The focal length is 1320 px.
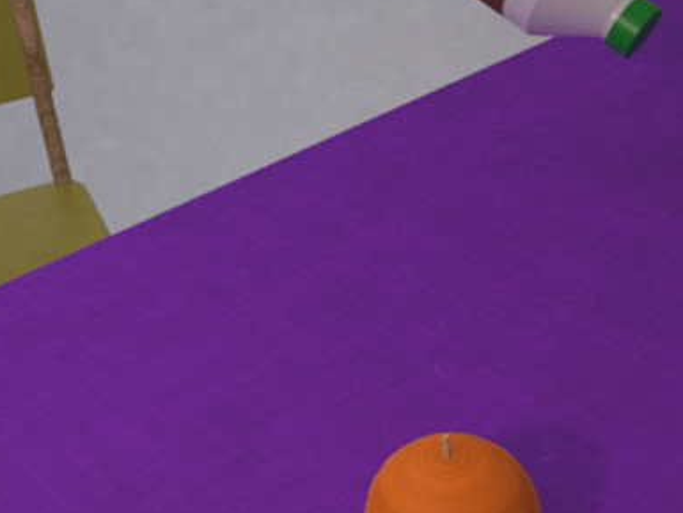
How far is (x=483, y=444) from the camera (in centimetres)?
52.4

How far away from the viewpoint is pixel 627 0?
69.3 cm

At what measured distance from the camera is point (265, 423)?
64.9 cm

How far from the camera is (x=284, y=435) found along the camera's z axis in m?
0.639

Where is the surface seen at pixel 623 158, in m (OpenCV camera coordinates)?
(0.177, -0.061, 0.847)

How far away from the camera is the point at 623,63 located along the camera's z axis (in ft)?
3.197

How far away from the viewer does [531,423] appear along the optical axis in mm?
629

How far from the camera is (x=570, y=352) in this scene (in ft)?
2.213

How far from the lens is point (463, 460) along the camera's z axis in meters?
0.511

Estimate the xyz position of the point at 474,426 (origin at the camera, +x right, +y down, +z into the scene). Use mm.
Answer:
(63, 81, 631)

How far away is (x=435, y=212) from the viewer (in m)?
0.814
